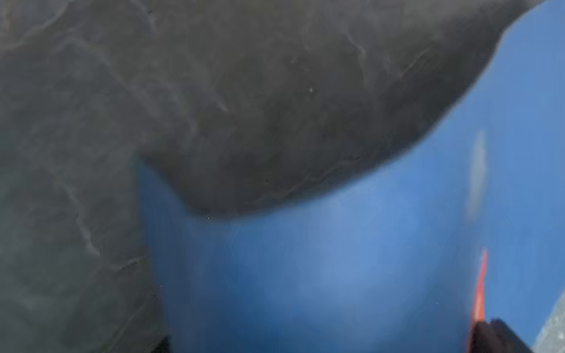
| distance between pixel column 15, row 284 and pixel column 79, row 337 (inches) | 0.7 |
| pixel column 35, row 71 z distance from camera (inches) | 3.3 |
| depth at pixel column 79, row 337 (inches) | 3.8 |
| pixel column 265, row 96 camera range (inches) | 4.0 |
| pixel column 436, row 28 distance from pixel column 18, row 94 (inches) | 4.2 |
